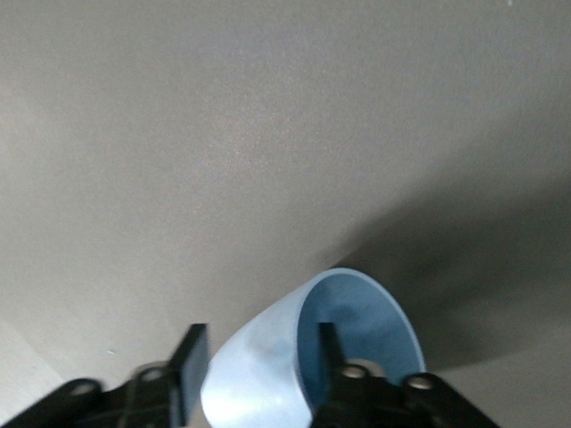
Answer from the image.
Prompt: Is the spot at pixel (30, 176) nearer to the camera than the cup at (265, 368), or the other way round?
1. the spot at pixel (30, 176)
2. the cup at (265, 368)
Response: 2

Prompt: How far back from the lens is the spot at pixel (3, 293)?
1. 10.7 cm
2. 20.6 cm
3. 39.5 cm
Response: 3

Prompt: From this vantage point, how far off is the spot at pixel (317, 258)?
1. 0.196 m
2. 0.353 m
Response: 1

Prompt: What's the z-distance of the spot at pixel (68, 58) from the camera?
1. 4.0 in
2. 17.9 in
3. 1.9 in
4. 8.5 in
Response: 4

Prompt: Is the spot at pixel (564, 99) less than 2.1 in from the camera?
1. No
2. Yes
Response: 1

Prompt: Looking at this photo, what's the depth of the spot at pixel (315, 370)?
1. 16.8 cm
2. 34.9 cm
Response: 1

